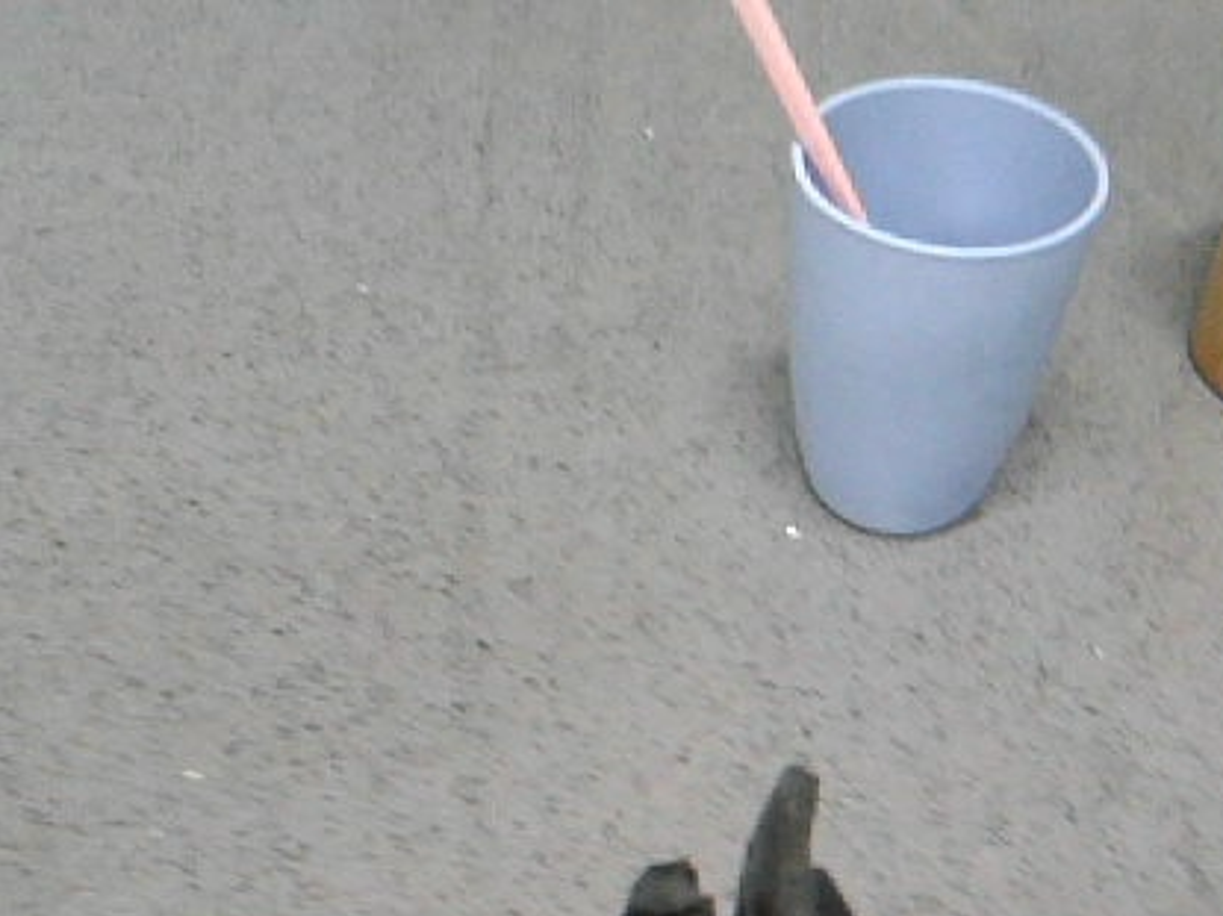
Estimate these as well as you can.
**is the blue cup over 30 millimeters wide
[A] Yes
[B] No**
A

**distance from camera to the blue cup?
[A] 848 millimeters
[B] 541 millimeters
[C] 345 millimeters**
C

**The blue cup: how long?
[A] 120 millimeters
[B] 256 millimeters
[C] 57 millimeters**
A

